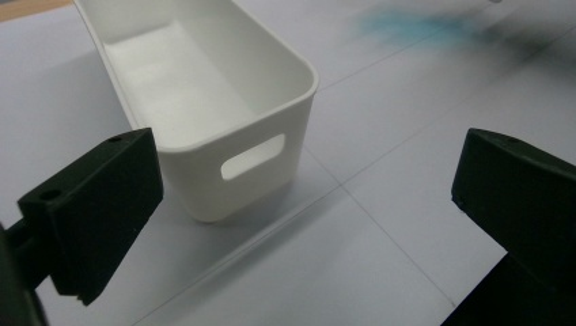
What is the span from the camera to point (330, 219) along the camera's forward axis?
21.3 centimetres

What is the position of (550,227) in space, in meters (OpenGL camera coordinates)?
(0.055, -0.014, -0.062)

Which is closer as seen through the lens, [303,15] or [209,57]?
[209,57]

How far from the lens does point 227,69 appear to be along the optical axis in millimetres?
279

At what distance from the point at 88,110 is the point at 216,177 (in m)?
0.186

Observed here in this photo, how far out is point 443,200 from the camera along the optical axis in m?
0.225

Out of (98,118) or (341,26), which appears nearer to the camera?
(98,118)

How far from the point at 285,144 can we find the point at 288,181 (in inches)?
2.32

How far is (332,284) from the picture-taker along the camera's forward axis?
0.187m

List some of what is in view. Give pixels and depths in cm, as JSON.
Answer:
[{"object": "white bin", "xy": [223, 102], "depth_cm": 27.3}, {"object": "table", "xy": [381, 224], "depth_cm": 21.2}]

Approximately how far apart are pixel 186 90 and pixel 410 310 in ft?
0.840

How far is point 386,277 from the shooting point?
0.191m

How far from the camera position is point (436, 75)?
1.020ft

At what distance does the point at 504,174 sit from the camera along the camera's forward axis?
71 millimetres

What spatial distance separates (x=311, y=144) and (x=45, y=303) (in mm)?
207

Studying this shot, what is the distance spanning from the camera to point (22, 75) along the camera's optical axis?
0.287m

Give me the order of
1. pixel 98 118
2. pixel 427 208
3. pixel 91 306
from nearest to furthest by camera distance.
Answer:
pixel 91 306
pixel 427 208
pixel 98 118

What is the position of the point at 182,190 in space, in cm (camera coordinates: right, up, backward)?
(-5.8, -1.5, -16.2)
